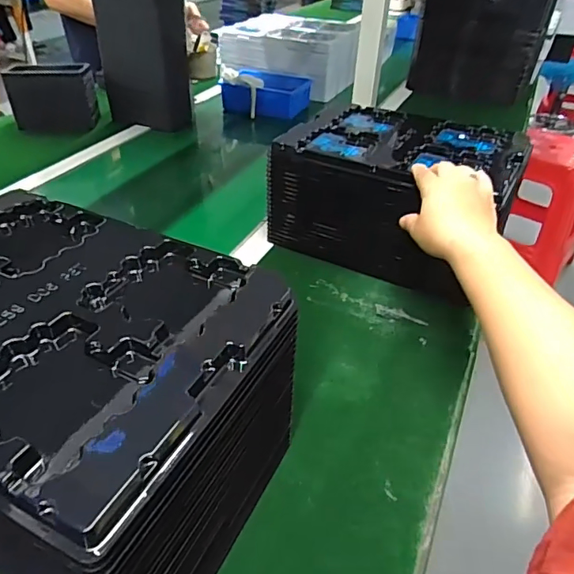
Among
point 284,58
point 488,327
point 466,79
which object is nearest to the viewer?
point 488,327

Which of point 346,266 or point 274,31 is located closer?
point 346,266

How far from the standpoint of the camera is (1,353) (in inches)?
10.43

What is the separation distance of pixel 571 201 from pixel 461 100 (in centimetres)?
52.2

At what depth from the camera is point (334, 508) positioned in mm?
384

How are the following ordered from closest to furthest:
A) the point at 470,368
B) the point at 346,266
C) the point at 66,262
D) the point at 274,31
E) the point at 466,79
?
the point at 66,262 < the point at 470,368 < the point at 346,266 < the point at 274,31 < the point at 466,79

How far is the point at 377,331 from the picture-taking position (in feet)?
1.81

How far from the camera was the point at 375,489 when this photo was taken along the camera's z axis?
0.40 m

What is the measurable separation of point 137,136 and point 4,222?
2.391 feet

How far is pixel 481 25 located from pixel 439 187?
1426mm

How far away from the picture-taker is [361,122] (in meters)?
0.71

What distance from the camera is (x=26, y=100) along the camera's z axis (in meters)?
1.04

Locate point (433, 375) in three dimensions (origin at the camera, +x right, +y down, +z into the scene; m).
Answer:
(0.156, 0.095, 0.503)

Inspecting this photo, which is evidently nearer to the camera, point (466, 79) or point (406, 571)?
point (406, 571)

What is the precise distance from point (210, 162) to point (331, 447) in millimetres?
792

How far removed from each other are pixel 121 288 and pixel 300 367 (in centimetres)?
22.8

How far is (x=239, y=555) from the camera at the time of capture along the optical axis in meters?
0.35

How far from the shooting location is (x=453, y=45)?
1695 mm

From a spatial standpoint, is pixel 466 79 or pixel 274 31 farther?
pixel 466 79

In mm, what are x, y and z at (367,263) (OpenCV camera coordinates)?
(107, -30, 637)

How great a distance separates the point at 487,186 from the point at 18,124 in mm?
1012

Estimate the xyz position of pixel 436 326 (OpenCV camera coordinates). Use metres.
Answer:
(0.178, 0.047, 0.566)

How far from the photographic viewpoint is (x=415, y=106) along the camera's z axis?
6.151 feet
